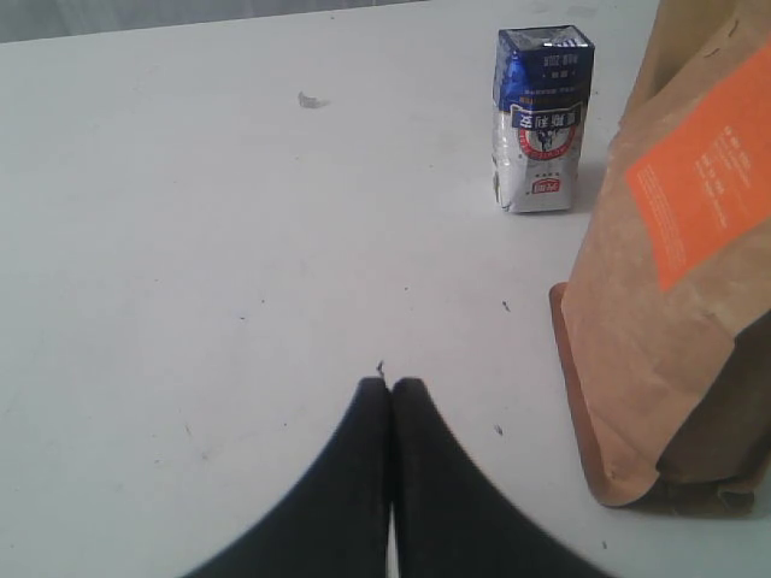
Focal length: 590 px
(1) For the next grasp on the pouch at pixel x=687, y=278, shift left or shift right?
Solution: Right.
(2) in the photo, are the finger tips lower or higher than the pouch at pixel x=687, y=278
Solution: Lower.
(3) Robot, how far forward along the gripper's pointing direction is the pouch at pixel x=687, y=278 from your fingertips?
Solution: 61 mm.
